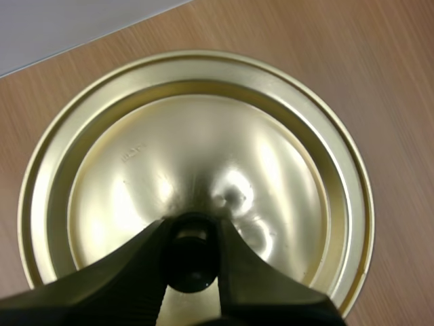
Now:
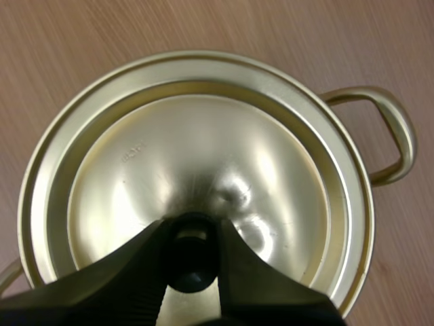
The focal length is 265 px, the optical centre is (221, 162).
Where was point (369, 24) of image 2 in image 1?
[331, 84]
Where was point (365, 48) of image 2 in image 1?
[330, 102]
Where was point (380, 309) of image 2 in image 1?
[353, 315]
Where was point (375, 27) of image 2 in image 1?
[336, 86]
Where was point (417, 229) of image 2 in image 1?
[380, 246]
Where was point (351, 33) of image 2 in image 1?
[318, 91]
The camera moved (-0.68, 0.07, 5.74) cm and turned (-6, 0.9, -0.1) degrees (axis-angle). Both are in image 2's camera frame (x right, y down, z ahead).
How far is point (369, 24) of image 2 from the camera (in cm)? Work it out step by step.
Same point in image 1: (331, 84)
Lens distortion: small
Corrected for the turn = (331, 84) rotated by (6, -0.9, 0.1) degrees = (330, 54)
Disparity in x = 330 - 369 = -39 px
Pixels from centre = 330 - 221 = 109 px
Depth = (focal length * move right - pixels from centre * move ahead) / disparity = (265 * (-0.68) - 109 * 5.74) / (-39) = (-180.2 - 625.66) / (-39) = -805.86 / (-39) = 20.7 cm
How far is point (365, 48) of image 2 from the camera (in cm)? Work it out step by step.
Same point in image 1: (330, 102)
Lens distortion: small
Corrected for the turn = (330, 102) rotated by (6, -0.9, 0.1) degrees = (328, 73)
Disparity in x = 328 - 365 = -37 px
Pixels from centre = 328 - 221 = 107 px
Depth = (focal length * move right - pixels from centre * move ahead) / disparity = (265 * (-0.68) - 107 * 5.74) / (-37) = (-180.2 - 614.18) / (-37) = -794.38 / (-37) = 21.5 cm
